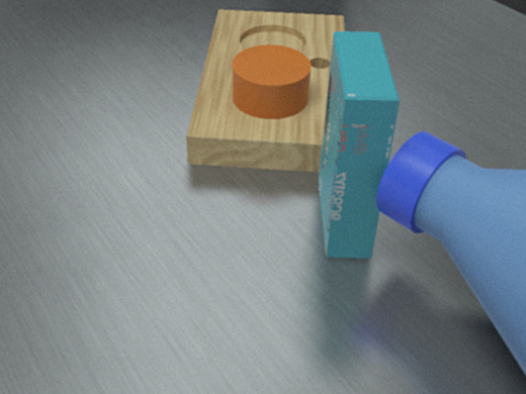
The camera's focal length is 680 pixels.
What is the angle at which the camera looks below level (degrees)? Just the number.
42

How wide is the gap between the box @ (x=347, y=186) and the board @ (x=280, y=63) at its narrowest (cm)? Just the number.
0.5

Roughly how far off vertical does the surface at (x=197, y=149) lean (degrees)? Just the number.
0

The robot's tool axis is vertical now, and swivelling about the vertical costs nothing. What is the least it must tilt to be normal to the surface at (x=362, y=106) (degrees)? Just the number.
90

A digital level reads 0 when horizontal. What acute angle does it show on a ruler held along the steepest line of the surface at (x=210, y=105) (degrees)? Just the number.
0

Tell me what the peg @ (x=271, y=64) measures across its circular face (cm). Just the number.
3.3

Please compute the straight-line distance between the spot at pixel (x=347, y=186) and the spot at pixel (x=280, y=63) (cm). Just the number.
8.2

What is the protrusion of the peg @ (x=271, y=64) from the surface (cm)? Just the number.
1.6

